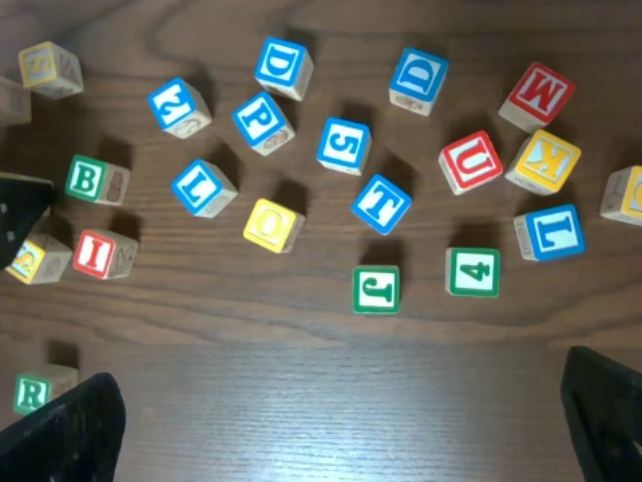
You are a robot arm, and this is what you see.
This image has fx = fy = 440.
[request] Guess how far the spot at pixel x=491, y=149 is from the lens.
[reply] 274 mm
[request] Distance of the spot at pixel x=365, y=38 from the lens?
[reply] 320 mm
[request] How much distance separates the camera from the spot at pixel x=6, y=450?
[reply] 65 mm
[request] How far is it from the spot at pixel x=555, y=276 over to the spot at pixel x=431, y=281?
[reply] 84 mm
[request] What's the depth to the spot at pixel x=349, y=372?
[reply] 319 mm
[request] the spot at pixel x=431, y=461 further than 180 mm from cam
(yes/no)
[reply] yes
